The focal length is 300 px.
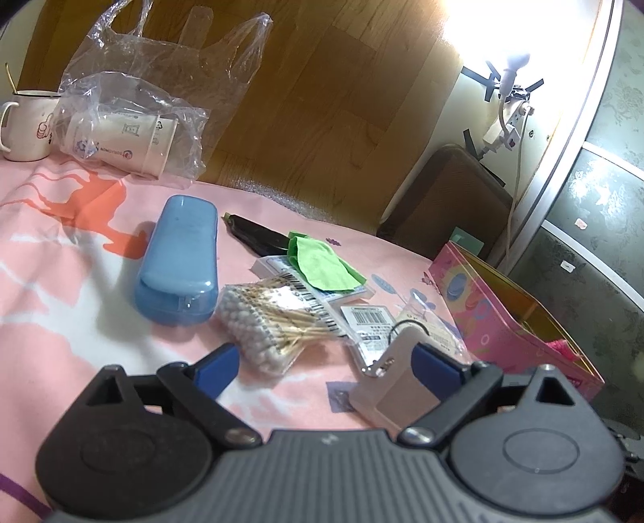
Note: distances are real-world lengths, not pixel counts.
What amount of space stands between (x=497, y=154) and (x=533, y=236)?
0.26 m

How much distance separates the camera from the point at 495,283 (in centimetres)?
59.9

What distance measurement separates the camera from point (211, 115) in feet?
1.26

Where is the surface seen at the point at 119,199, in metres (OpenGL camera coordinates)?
(-0.220, 0.080, -0.251)

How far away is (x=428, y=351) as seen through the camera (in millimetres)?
123

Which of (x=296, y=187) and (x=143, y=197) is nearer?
(x=143, y=197)

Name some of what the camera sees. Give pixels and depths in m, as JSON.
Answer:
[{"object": "cotton swabs", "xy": [267, 321], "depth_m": 0.179}]

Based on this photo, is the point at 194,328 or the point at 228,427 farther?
the point at 194,328

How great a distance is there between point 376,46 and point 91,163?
1.525 feet

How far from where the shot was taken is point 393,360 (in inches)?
6.38

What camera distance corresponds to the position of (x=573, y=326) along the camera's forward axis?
1.790ft

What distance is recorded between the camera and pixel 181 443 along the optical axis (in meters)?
0.05

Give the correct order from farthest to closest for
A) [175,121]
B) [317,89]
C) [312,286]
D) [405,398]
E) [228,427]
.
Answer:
[317,89]
[175,121]
[312,286]
[405,398]
[228,427]

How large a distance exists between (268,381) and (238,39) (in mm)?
441

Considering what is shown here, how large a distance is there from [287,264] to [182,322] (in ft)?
0.42

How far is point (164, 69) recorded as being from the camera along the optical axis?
311mm

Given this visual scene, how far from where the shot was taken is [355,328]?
247mm

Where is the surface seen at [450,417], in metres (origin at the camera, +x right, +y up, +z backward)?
(0.031, -0.037, -0.067)
